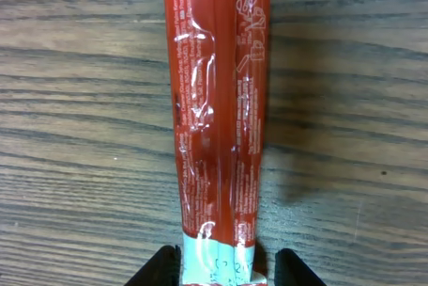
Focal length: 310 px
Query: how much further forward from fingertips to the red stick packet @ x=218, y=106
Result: 1.2 centimeters.
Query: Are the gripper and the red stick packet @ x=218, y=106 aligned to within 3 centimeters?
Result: No.
